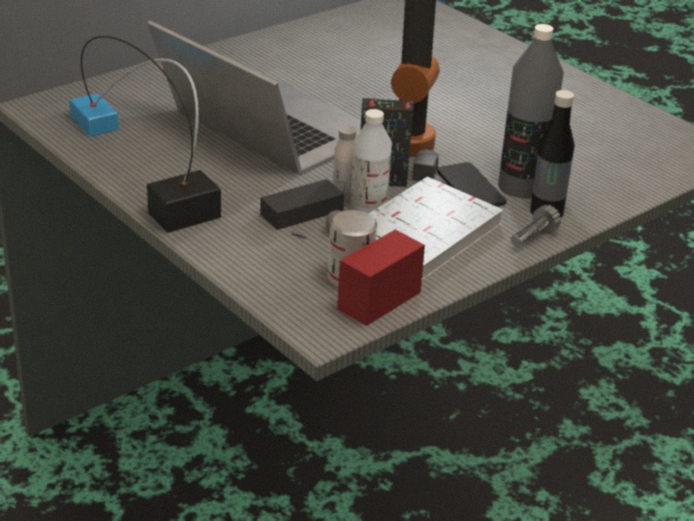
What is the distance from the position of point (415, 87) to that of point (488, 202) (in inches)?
10.08

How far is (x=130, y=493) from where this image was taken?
2883 millimetres

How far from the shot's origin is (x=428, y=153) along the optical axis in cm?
242.2

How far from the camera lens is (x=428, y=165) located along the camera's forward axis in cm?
235.6

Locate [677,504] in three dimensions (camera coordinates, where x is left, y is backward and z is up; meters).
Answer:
(-0.744, -2.932, -0.549)

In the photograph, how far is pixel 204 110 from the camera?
2.48 metres

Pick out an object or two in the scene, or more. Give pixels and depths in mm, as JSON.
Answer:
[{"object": "bolt", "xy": [540, 223], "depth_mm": 2219}, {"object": "box", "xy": [380, 277], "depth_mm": 1976}]

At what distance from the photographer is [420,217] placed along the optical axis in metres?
2.22

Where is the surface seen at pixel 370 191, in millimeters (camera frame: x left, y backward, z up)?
(-41, -2248, 119)

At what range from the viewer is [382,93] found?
267.1cm

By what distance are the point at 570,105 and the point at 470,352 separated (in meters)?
1.28

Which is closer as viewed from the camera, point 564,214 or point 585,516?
point 564,214

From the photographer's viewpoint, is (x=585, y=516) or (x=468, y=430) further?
(x=468, y=430)

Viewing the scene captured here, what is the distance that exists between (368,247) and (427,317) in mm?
145

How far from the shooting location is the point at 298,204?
2227 mm

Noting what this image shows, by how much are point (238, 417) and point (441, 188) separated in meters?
1.04

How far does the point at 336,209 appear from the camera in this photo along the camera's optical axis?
227.2cm

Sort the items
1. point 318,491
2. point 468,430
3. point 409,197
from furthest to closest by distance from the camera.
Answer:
point 468,430 > point 318,491 > point 409,197
